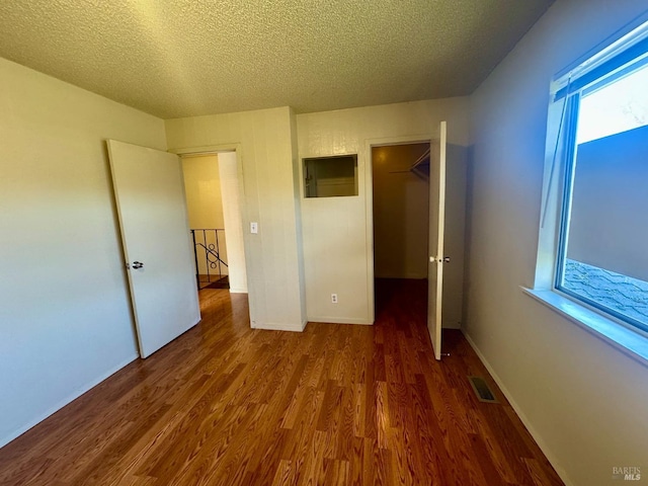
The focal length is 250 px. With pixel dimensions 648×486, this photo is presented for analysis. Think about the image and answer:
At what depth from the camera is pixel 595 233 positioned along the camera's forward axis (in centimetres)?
113

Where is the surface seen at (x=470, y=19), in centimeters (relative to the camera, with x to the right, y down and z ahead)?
(80, -122, 139)

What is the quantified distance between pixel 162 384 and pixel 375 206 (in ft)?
13.0

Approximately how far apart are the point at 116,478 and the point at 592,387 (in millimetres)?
2293

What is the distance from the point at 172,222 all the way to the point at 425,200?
12.8ft

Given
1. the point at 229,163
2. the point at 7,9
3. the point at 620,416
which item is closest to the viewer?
the point at 620,416

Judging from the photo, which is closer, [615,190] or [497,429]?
[615,190]

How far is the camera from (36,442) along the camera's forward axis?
5.08 ft

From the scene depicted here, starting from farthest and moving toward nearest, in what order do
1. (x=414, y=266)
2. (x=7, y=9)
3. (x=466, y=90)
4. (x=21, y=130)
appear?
(x=414, y=266)
(x=466, y=90)
(x=21, y=130)
(x=7, y=9)

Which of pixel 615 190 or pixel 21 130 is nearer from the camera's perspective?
pixel 615 190

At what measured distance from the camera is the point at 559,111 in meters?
1.29

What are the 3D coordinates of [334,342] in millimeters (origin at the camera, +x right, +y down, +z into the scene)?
(107, 1004, 2551)

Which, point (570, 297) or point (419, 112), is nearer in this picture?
point (570, 297)

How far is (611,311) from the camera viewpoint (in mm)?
1064

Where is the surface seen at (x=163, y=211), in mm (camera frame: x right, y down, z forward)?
(-1662, -330, 2623)

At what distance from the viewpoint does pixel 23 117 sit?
1.66 metres

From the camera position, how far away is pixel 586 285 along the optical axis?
1223 mm

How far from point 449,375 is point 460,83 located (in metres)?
2.39

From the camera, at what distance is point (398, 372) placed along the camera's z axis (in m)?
2.06

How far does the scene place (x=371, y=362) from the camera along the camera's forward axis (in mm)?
2197

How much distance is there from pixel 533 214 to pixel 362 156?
1623mm

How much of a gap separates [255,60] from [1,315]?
2252 mm

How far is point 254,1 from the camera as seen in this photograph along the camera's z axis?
123 cm
